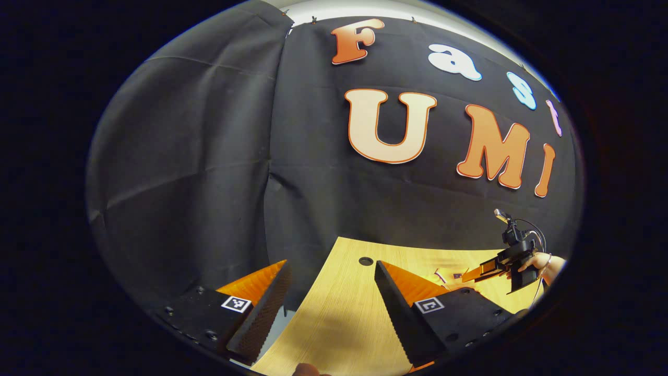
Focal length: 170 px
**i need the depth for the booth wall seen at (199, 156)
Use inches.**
13.6 inches

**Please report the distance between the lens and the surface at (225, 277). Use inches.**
17.2 inches

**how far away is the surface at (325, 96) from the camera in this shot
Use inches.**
22.1 inches

